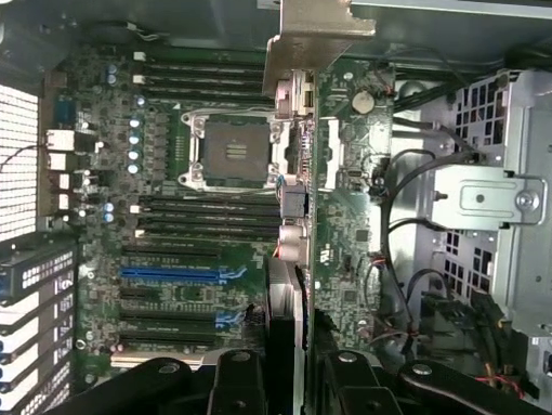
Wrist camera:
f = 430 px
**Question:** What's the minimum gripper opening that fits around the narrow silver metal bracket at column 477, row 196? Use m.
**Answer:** I'd put it at 0.048 m.

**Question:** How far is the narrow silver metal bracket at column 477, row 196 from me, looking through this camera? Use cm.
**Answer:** I'd estimate 32.1 cm.

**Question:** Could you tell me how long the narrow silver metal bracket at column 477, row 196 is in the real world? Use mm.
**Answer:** Somewhere around 85 mm.

